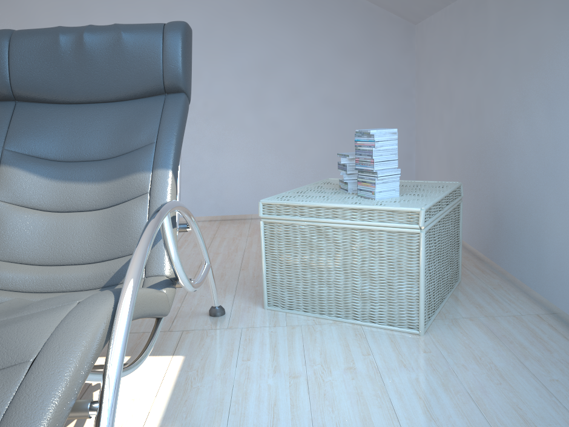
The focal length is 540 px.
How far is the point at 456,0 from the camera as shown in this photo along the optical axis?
328cm

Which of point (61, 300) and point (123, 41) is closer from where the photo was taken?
point (61, 300)

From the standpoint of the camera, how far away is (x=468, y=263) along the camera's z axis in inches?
120

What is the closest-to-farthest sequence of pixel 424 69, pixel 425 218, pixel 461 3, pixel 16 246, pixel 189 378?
pixel 16 246
pixel 189 378
pixel 425 218
pixel 461 3
pixel 424 69

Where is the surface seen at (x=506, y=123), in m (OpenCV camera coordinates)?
(1.10, -0.44, 2.67)

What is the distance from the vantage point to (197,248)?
11.9ft

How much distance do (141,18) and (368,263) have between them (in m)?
3.05

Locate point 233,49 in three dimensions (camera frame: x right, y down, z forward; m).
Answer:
(-0.40, -1.31, 4.27)

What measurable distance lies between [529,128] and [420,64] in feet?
6.23

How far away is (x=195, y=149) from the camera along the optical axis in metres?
4.42

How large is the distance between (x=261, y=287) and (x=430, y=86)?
2.10 metres

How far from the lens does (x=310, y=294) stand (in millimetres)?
2346

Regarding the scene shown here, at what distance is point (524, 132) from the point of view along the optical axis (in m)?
2.47

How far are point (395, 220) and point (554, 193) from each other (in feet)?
2.31

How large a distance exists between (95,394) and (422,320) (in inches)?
48.4

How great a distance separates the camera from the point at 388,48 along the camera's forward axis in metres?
4.29

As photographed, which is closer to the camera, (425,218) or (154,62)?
(154,62)

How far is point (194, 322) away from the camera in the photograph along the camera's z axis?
236cm

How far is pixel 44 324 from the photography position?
0.98 meters

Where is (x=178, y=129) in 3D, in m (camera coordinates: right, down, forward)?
(-0.37, -0.30, 1.89)

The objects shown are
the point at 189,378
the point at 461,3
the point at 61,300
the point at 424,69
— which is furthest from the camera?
the point at 424,69

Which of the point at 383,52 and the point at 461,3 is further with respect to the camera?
the point at 383,52

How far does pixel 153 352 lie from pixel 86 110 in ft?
3.12
